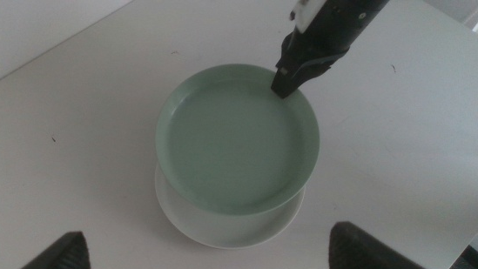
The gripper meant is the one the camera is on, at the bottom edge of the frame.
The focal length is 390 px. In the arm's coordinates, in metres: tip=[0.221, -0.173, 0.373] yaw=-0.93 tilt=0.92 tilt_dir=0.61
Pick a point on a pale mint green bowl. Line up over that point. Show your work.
Pale mint green bowl: pixel (236, 138)
Where the gripper would land: below the image
Gap right in the image ≈ 0.046 m
Gap up in the image ≈ 0.221 m
Image right, in the arm's axes = (cos(yaw), sin(yaw)) = (cos(-0.93), sin(-0.93)) = (0.598, -0.802)
Image up, in the arm's axes = (-sin(yaw), cos(yaw)) = (0.802, 0.598)
Move = gap right × image right + gap up × image up = 0.046 × (0.598, -0.802) + 0.221 × (0.802, 0.598) = (0.205, 0.095) m
New position = tip + move = (0.221, -0.173) + (0.205, 0.095) = (0.426, -0.078) m
Distance to move = √(0.205² + 0.095²) = 0.226 m
Lined up to begin with (within 0.02 m)? 0.226 ≥ 0.02, so no
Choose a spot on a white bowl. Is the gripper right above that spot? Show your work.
White bowl: pixel (181, 217)
Where the gripper would land: below the image
Gap right in the image ≈ -0.019 m
Gap up in the image ≈ 0.157 m
Image right, in the arm's axes = (cos(yaw), sin(yaw)) = (cos(-0.93), sin(-0.93)) = (0.598, -0.802)
Image up, in the arm's axes = (-sin(yaw), cos(yaw)) = (0.802, 0.598)
Move = gap right × image right + gap up × image up = -0.019 × (0.598, -0.802) + 0.157 × (0.802, 0.598) = (0.115, 0.109) m
New position = tip + move = (0.221, -0.173) + (0.115, 0.109) = (0.336, -0.064) m
Distance to move = √(0.115² + 0.109²) = 0.158 m
Lined up (within 0.02 m)? 0.158 ≥ 0.02, so no
